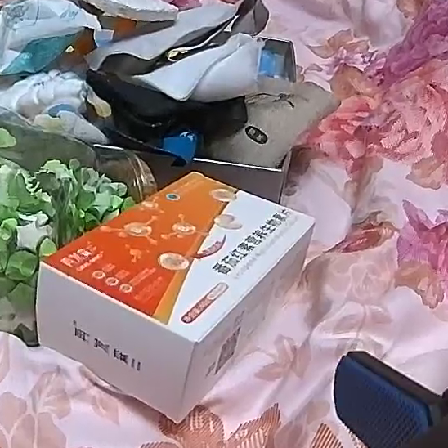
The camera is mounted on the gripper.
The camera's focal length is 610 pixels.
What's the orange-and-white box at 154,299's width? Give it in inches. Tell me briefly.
For the orange-and-white box at 154,299, the width is 3.3 inches.

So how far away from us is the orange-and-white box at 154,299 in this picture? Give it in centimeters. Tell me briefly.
In camera coordinates, the orange-and-white box at 154,299 has a depth of 23.0 centimeters.

